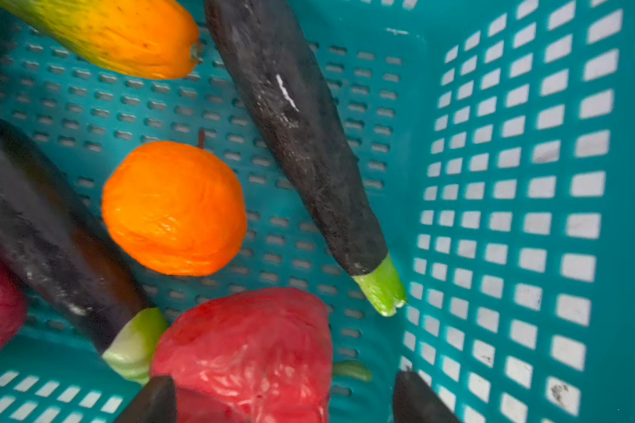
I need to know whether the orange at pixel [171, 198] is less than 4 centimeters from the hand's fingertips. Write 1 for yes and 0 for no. 0
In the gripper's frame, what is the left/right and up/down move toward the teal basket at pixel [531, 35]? right by 8.9 centimeters, up by 7.9 centimeters
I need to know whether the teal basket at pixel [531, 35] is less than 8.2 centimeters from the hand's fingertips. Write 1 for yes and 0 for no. 0
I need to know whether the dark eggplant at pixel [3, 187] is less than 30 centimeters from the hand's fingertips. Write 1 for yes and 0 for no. 1
